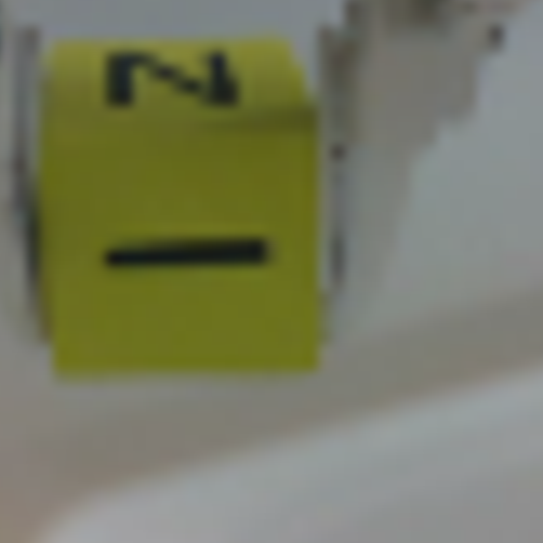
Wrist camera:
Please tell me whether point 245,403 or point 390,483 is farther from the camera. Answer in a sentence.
That would be point 245,403.

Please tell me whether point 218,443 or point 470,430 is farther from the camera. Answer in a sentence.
That would be point 218,443.

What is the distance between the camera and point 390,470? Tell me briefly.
31.3 cm from the camera.

